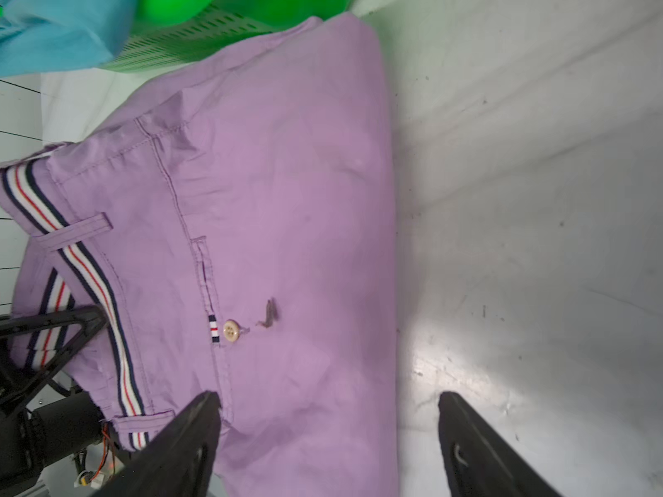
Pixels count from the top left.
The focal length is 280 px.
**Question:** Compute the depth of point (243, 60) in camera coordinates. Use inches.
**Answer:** 5.9 in

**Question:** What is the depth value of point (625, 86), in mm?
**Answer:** 107 mm

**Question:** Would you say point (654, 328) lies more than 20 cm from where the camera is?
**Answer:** no

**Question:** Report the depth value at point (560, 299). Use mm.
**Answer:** 119 mm

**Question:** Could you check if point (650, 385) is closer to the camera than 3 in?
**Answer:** no

